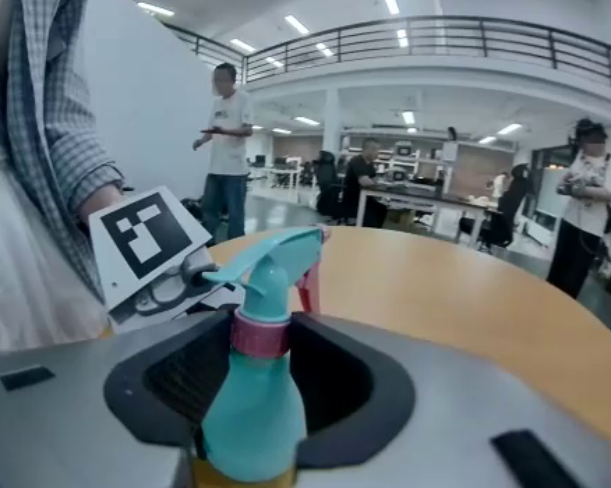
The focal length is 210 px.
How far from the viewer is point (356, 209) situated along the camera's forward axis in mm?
2397

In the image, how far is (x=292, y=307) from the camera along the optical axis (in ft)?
1.056

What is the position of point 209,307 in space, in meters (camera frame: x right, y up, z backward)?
(-0.076, -0.054, -0.159)

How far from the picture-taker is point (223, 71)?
47.75 inches

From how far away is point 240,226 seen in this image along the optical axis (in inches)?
69.84

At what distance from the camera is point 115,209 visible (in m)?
0.117

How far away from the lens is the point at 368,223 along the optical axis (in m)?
2.303

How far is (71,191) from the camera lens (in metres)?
0.145

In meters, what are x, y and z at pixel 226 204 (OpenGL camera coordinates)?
(-0.687, 0.345, -1.726)

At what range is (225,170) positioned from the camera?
1.561 m

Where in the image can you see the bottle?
[254,412]
